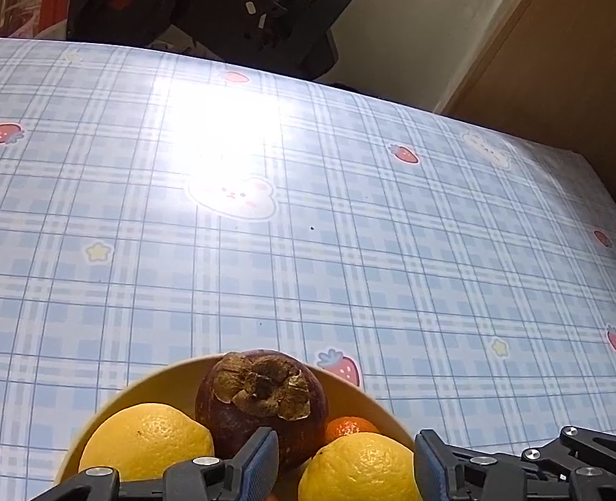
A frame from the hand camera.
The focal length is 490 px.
<question>If you measured straight from the surface at [108, 168] to the surface at [394, 245] with a ruler, what would you get? I need it in m. Return JSON.</question>
<answer>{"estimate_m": 0.217}</answer>
<question>Compare the depth of the surface at [615, 464] and the surface at [394, 245]; which is closer to the camera? Return JSON.</question>
<answer>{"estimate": "surface at [615, 464]"}</answer>
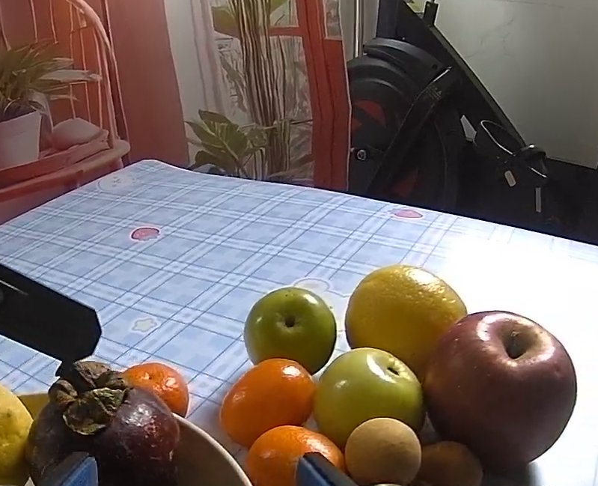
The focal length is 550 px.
<question>If you measured straight from the surface at [226, 283] to the surface at [223, 287] with a ruler, what would you get? I need it in m. Return JSON.</question>
<answer>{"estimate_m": 0.006}</answer>
<question>Compare the depth of the surface at [448, 341] and the surface at [226, 283]; which is closer to the camera? Return JSON.</question>
<answer>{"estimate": "surface at [448, 341]"}</answer>
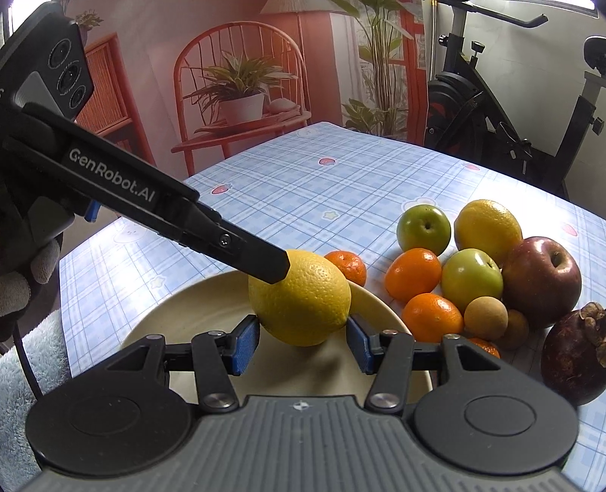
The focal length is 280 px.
<question>If you measured straight from the surface at [369, 276] to the surface at [196, 19] with a ruler, what would you get? I need it in m. Return JSON.</question>
<answer>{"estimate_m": 0.839}</answer>
<question>Compare the depth of the surface at [405, 37] and the surface at [111, 248]; which is closer to the camera? Return JSON.</question>
<answer>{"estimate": "surface at [111, 248]"}</answer>
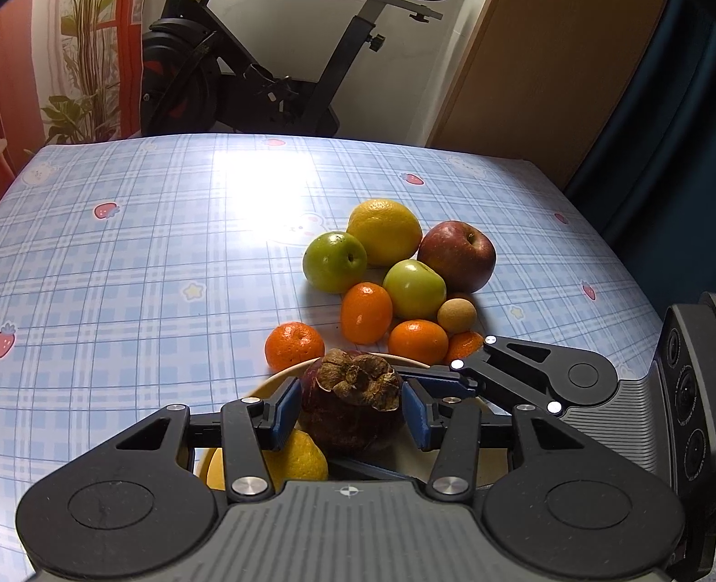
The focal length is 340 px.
<question>If you measured straight from the surface at [396, 200] to the surface at [197, 581] with a ruler, what would you get? I need it in m. Return JSON.</question>
<answer>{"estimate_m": 0.375}</answer>
<question>Compare the depth of the surface at [228, 419] and the surface at [197, 581]; which is closer to the camera? Return JSON.</question>
<answer>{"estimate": "surface at [197, 581]"}</answer>
